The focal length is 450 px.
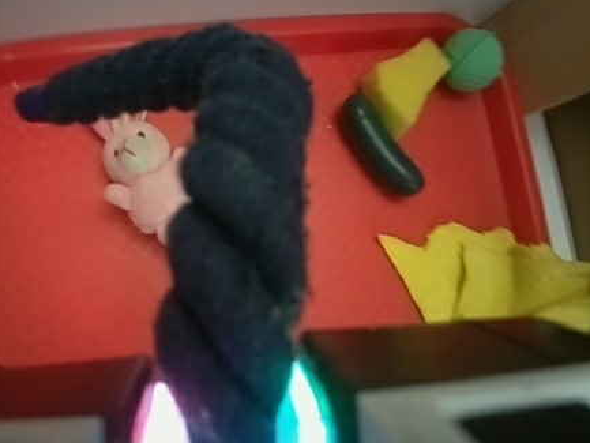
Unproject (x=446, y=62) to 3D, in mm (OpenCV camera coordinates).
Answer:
(94, -99, 289)

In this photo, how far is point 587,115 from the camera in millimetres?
322

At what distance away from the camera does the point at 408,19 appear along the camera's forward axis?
29.4 cm

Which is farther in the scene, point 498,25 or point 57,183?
point 498,25

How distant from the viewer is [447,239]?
1.000 ft

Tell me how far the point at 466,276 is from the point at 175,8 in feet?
0.79

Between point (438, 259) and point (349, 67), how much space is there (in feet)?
0.45

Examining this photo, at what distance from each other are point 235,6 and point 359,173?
0.405ft

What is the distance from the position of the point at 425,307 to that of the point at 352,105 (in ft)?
0.44

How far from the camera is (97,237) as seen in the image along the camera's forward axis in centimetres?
23.8

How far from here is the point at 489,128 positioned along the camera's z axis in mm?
327

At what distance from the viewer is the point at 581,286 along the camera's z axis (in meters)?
0.30

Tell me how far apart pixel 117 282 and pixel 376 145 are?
16.9cm

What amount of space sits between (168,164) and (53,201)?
69 millimetres

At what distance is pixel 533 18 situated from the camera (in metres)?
0.30

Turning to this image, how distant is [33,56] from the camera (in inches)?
8.63

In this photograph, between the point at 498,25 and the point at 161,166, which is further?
the point at 498,25

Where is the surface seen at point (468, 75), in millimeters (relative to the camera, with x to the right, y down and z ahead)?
(111, -93, 299)

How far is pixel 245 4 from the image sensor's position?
9.77 inches

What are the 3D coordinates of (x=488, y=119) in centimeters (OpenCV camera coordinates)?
(13.5, -7.1, 32.7)
